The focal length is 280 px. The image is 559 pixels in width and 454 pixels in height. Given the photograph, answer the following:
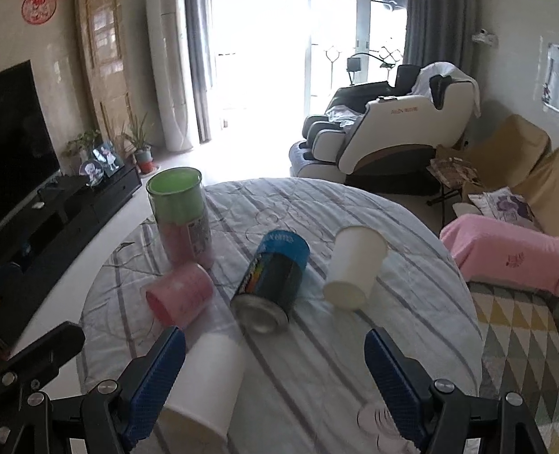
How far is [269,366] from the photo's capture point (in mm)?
254

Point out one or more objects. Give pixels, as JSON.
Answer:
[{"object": "pink cushion", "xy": [511, 253]}]

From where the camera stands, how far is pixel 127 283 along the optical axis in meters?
0.337

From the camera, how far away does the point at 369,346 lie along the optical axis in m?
0.104

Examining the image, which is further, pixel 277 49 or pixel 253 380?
pixel 277 49

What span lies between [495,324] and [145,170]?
2.559 metres

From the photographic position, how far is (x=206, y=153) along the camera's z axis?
8.288 ft

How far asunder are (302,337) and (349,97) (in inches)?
83.19

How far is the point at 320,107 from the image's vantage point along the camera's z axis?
270.4 cm

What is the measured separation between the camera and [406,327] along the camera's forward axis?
0.284 metres

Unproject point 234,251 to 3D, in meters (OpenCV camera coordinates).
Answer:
(-0.064, 0.035, 0.391)

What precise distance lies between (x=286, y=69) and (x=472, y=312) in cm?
316.1

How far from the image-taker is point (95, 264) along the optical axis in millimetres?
1346

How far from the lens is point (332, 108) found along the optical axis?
6.736 feet

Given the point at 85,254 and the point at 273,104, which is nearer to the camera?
the point at 85,254

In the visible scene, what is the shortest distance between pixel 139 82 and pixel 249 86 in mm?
1336

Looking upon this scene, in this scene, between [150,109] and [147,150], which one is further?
[150,109]

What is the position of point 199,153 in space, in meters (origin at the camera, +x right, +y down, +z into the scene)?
(-0.770, -0.729, 2.547)
